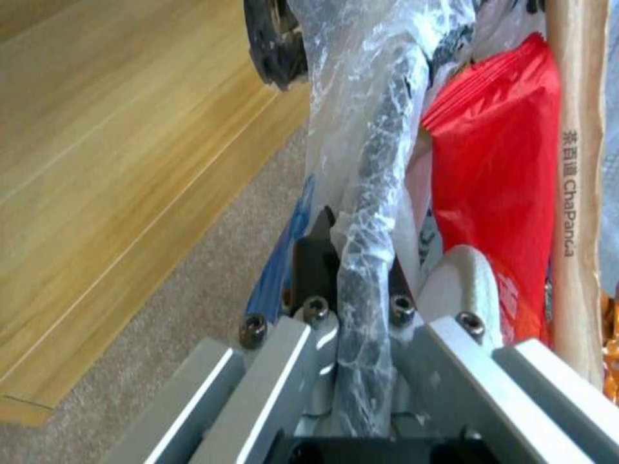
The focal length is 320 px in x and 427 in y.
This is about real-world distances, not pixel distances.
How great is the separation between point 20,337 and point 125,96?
0.727ft

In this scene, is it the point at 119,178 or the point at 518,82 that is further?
the point at 119,178

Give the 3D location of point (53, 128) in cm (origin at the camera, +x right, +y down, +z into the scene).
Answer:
(-28.2, -8.8, 34.7)

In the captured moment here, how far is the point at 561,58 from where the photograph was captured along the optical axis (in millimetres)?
134

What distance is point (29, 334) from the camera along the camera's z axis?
27.0 centimetres

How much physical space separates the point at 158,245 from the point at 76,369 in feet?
0.416

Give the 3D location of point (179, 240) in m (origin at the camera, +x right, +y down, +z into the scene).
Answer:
(-0.154, 0.006, 0.378)

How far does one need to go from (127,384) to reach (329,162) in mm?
327

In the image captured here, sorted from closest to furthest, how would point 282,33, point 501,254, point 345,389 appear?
point 345,389
point 501,254
point 282,33

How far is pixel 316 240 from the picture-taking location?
121 millimetres

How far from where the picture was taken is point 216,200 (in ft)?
1.335

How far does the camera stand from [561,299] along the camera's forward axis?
0.149 metres

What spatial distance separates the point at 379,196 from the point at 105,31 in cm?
46.0

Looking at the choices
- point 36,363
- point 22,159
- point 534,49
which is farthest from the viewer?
point 22,159

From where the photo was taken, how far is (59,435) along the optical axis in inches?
12.64

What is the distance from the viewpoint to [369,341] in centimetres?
9.8

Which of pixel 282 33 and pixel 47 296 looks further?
pixel 47 296

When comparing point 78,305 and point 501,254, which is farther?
point 78,305

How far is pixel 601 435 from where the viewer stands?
60 millimetres

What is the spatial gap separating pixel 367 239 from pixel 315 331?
30 mm

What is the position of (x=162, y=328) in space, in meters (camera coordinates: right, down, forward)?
(-0.173, 0.085, 0.373)

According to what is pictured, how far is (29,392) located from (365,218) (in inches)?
13.75

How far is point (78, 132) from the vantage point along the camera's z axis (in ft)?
1.146
